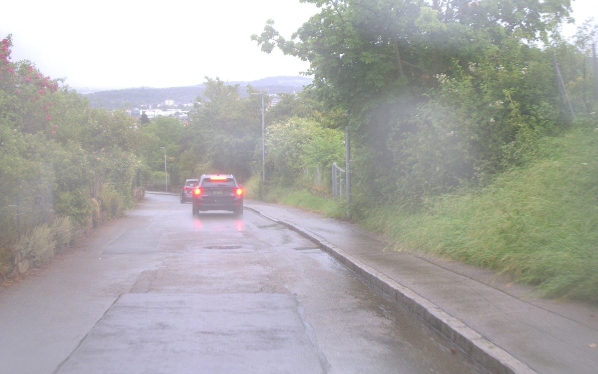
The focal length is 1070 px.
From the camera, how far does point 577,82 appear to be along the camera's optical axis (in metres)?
20.5

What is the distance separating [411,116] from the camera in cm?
2286

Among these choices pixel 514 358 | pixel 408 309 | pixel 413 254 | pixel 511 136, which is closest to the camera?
pixel 514 358

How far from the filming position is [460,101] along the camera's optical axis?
66.6 ft

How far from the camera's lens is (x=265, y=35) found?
22.9m

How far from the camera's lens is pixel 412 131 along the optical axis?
945 inches

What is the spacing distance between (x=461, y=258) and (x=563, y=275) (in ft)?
12.7

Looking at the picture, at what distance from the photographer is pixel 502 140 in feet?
64.6

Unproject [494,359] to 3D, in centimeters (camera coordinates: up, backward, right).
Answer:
(-128, -780, 145)

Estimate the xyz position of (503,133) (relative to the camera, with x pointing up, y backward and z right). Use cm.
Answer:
(92, -1977, 383)

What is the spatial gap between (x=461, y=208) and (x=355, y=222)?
8.39m

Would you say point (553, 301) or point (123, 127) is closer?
point (553, 301)

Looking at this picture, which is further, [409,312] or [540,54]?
[540,54]

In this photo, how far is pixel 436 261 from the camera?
49.5 ft

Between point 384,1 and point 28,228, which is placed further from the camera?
point 384,1

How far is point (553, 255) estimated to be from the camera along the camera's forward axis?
1128 centimetres

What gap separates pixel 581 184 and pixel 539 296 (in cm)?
348

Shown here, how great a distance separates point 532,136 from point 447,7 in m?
5.19

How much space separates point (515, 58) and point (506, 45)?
2.28m

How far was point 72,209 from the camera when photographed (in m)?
19.7

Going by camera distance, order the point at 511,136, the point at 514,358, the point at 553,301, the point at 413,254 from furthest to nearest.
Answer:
the point at 511,136 → the point at 413,254 → the point at 553,301 → the point at 514,358

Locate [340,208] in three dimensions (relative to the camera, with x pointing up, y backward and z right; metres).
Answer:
(-0.76, -31.75, 1.30)

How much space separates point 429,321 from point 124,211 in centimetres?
2471
